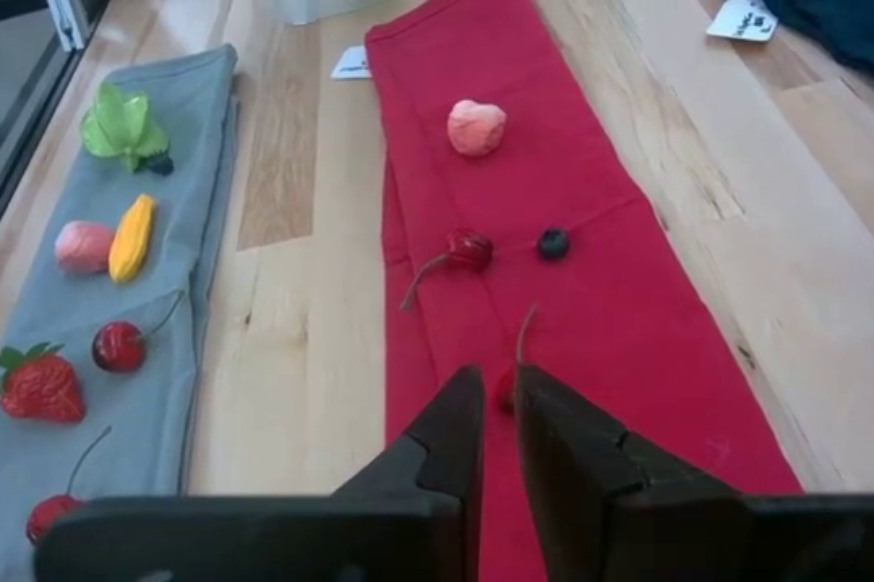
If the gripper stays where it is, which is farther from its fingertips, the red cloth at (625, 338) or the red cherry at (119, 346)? the red cherry
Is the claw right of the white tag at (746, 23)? nope
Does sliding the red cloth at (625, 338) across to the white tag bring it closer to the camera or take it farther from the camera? farther
